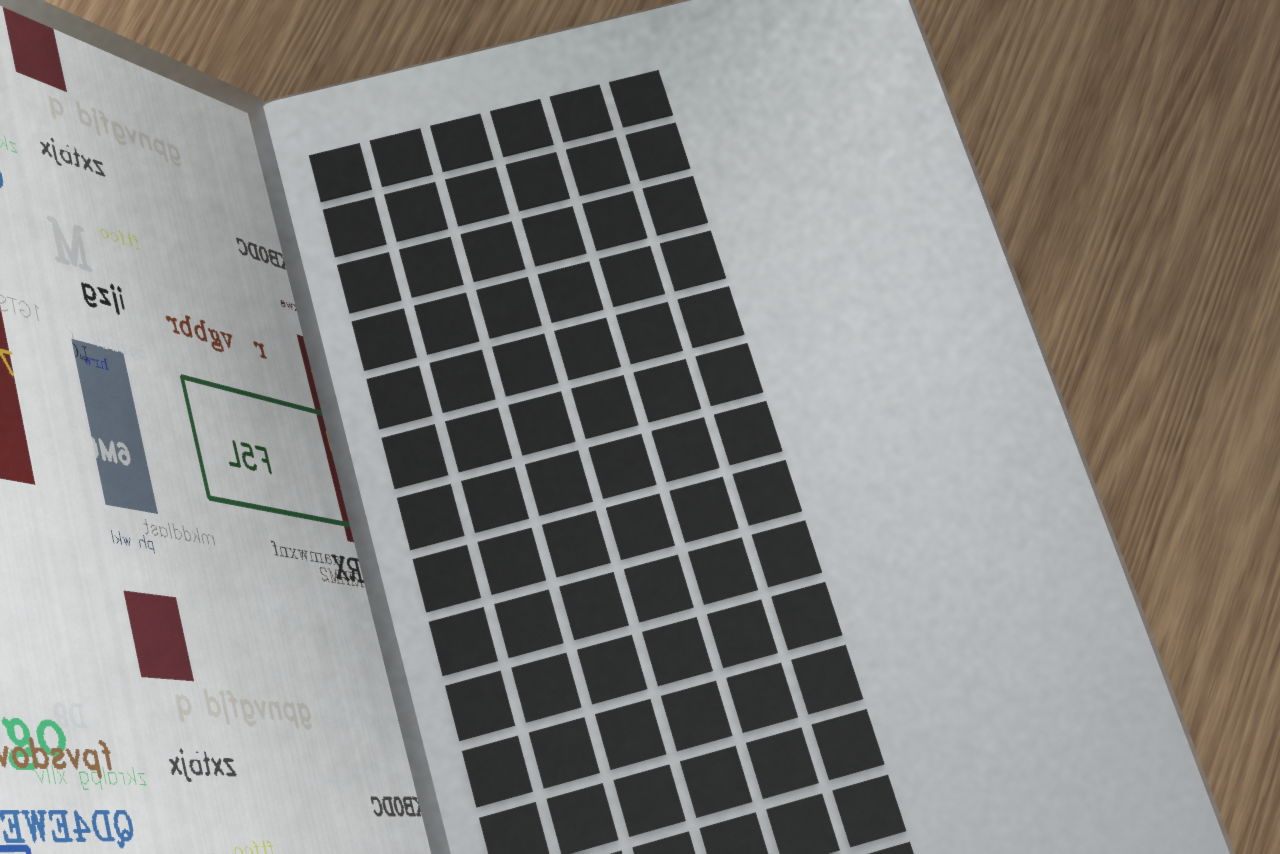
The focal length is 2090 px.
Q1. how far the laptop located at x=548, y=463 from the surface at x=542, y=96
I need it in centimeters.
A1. 12.0 centimeters

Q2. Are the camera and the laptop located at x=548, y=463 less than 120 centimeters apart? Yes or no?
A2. yes

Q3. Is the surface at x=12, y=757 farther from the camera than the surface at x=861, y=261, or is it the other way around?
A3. the surface at x=861, y=261

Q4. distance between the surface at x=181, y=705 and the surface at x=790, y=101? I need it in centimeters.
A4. 27.3 centimeters

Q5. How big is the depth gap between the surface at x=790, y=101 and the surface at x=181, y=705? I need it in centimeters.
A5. 15.0 centimeters

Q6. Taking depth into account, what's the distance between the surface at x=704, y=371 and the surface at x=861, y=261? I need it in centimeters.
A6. 6.0 centimeters

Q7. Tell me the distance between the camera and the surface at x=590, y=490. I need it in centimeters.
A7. 60.2 centimeters

